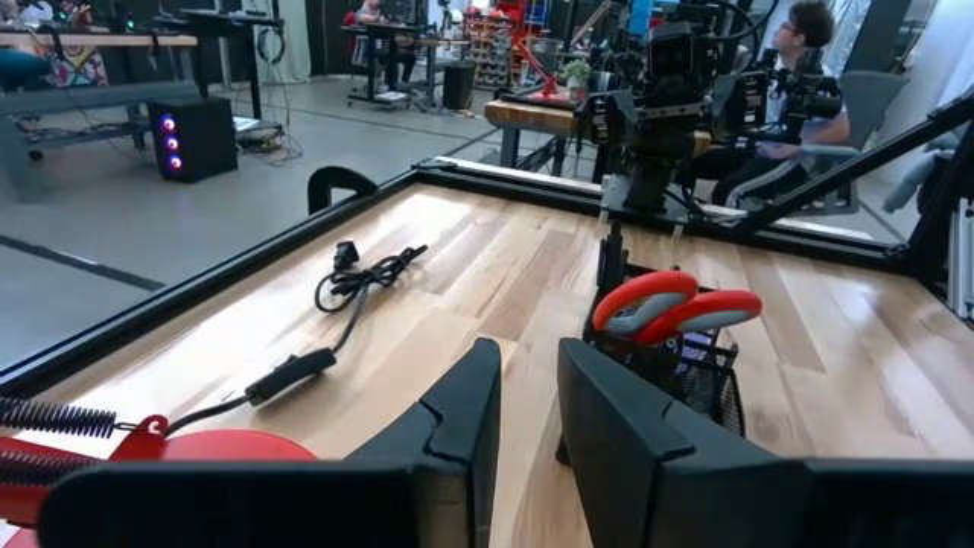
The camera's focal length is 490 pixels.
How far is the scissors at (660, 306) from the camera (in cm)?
23.6
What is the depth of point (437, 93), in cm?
584.7
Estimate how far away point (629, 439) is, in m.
0.067
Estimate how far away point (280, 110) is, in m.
5.043
